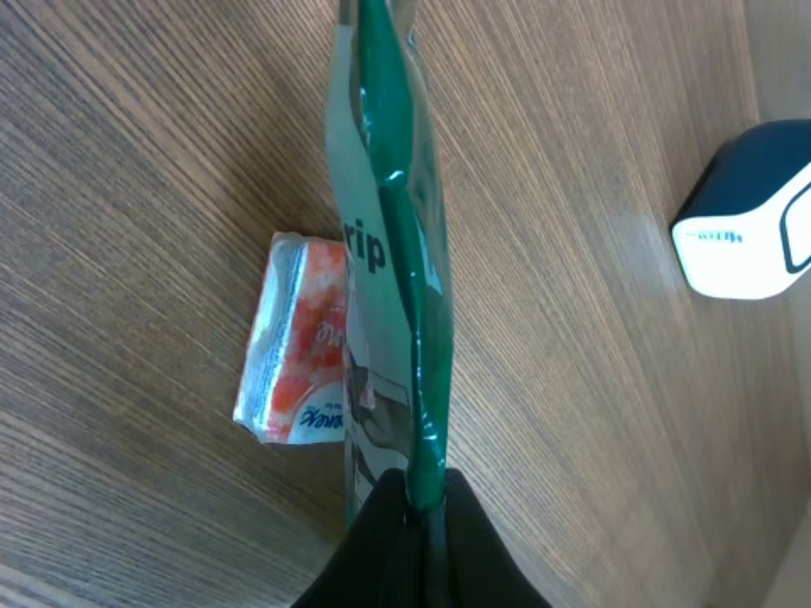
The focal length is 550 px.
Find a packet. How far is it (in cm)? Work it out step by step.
Location: (286, 411)
Edge pixels: (288, 443), (291, 234)
Size in pixels = sqrt((291 - 288)**2 + (443 - 234)**2) = 209 px
Real size ~ 7.4 cm
Distance from the camera = focal length * real size / size in pixels = 550 * 7.4 / 209 = 19.5 cm
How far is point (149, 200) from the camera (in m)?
0.174
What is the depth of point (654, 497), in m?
0.475
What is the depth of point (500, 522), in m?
0.336
